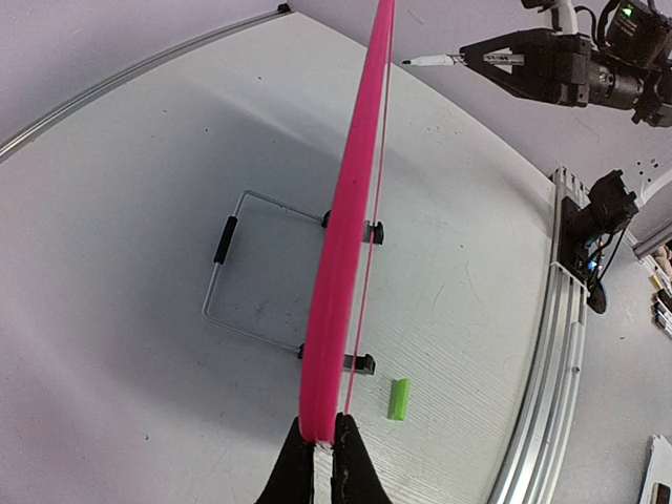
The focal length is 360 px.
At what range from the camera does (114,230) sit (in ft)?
1.085

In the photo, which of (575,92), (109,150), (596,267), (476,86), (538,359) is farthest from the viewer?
(476,86)

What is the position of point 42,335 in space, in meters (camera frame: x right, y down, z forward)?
(-0.267, 0.084, 0.254)

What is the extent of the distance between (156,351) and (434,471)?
294 mm

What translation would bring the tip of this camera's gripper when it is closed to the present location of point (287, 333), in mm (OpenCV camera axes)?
(-39, 33, 243)

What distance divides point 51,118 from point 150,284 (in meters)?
0.306

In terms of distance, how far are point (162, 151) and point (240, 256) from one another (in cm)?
17.5

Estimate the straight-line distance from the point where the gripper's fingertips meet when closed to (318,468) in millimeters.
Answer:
237

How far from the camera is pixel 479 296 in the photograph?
1.419 feet

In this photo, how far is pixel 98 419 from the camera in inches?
9.42

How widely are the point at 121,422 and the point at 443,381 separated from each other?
12.71 inches

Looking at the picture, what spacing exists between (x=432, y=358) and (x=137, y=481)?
31.8 cm

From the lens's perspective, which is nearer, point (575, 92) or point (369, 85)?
point (369, 85)

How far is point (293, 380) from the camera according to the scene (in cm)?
31.4

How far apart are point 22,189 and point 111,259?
16.4cm

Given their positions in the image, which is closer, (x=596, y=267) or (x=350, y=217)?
(x=350, y=217)

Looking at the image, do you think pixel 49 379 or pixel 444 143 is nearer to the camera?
pixel 49 379

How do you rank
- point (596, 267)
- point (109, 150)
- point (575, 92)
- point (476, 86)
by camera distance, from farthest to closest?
point (476, 86) → point (596, 267) → point (109, 150) → point (575, 92)

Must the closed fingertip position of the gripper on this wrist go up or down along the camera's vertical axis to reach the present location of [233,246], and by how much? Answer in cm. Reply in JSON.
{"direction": "up", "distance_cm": 5.1}

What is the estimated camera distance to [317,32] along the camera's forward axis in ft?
2.215

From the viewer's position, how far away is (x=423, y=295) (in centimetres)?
40.7

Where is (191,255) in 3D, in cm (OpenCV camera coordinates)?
(-13.8, 1.0, 34.6)

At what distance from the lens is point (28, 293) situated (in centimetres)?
26.6

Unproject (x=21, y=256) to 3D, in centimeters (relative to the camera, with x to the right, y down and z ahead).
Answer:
(-32.0, 1.1, 27.9)

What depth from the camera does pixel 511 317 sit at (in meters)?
0.432

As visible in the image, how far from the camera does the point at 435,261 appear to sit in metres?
0.438

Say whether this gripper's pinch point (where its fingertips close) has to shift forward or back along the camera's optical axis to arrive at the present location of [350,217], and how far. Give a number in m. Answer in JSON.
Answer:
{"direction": "back", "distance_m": 0.028}
